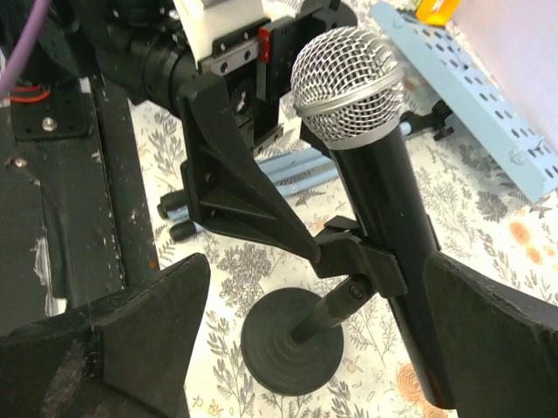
Estimate the distance between the camera and the surface at [466, 215]. Give it in mm.
Answer: About 546 mm
depth from camera for the surface at [503, 187]
Give it in mm.
Answer: About 596 mm
how far is the surface at [499, 139] from the surface at [308, 55] in real life
Give it in mm.
Answer: About 443 mm
The surface at [85, 263] from the surface at [466, 215], distance? Give it in mm.
Answer: About 502 mm
So how far away from us is the surface at [482, 326] in this picture? Give it in mm.
Answer: About 91 mm
What's the depth of the surface at [308, 55] in this frame? Give it in mm.
Answer: About 161 mm
